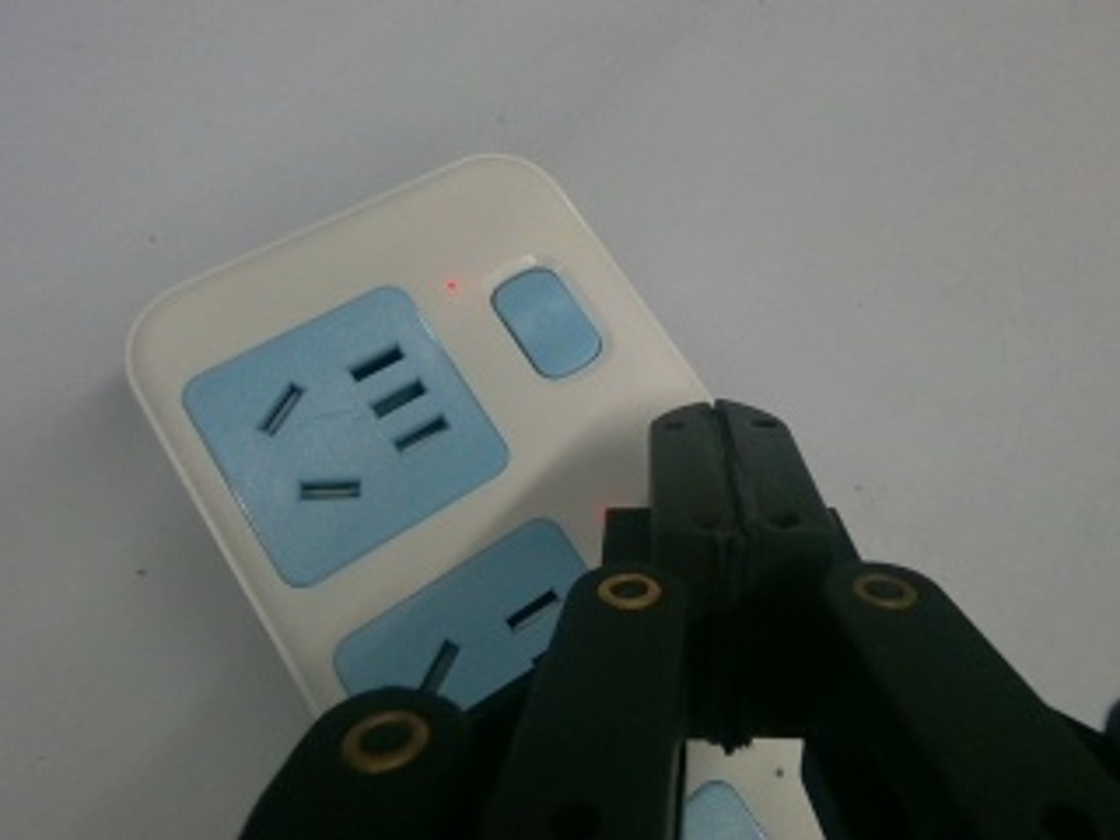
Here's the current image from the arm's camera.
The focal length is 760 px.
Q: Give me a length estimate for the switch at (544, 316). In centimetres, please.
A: 1.8 centimeters.
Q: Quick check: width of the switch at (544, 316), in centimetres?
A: 1.1 centimeters.
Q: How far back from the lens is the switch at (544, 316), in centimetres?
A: 12.0 centimeters.
